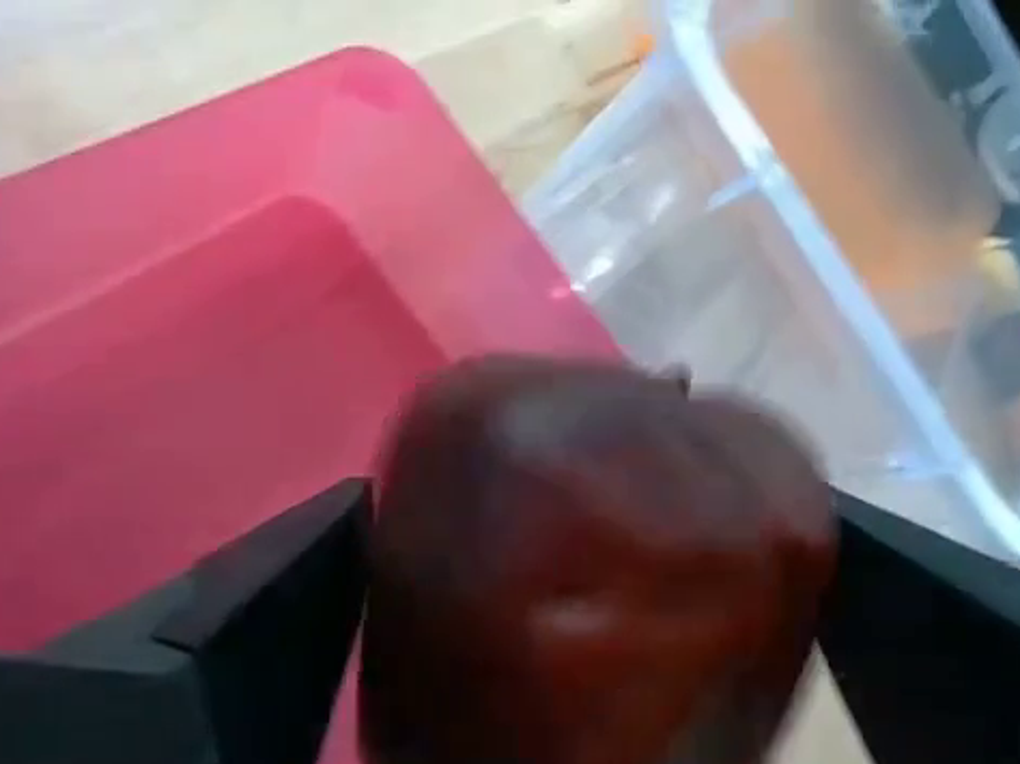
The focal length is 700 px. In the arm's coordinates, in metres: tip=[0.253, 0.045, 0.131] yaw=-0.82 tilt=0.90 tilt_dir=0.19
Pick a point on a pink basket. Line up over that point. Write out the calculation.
Pink basket: at (112, 388)
Where the gripper would land: (587, 515)
Gap right in the picture ≈ -0.064 m
Gap up in the picture ≈ 0.054 m
Picture right, in the arm's axes = (cos(yaw), sin(yaw)) = (cos(-0.82), sin(-0.82)) = (0.682, -0.731)
Picture up, in the arm's axes = (-sin(yaw), cos(yaw)) = (0.731, 0.682)
Move = gap right · picture right + gap up · picture up = -0.064 · (0.682, -0.731) + 0.054 · (0.731, 0.682) = (-0.004, 0.084) m
New position = tip + move = (0.253, 0.045) + (-0.004, 0.084) = (0.249, 0.129) m
Length of the move = √((-0.004)² + 0.084²) = 0.084 m
Lined up before the move (within 0.02 m)? 0.084 ≥ 0.02, so no
